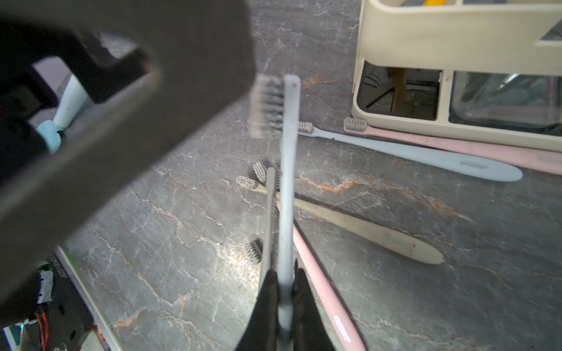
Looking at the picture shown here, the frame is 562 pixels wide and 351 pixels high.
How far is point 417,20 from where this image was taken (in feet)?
0.29

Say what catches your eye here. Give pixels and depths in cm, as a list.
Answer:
- pale grey-blue toothbrush (287, 182): 8.0 cm

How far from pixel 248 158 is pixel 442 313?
0.21m

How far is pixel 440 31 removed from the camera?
0.09 m

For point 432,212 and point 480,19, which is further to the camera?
point 432,212

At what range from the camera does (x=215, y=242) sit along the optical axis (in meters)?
0.21

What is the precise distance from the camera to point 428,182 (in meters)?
0.17

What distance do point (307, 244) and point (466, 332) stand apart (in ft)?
0.42

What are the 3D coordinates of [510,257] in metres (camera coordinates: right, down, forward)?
(0.170, 0.061, 0.146)

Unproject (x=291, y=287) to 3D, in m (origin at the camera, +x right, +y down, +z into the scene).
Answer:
(0.004, 0.044, 0.080)

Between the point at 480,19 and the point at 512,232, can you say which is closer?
the point at 480,19

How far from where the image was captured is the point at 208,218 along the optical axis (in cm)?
22.0

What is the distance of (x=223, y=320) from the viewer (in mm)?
193

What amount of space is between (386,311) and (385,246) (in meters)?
0.05

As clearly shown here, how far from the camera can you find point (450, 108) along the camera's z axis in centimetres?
16.2

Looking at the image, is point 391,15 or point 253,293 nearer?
point 391,15

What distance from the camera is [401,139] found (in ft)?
0.58

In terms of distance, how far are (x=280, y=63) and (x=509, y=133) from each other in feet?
0.71
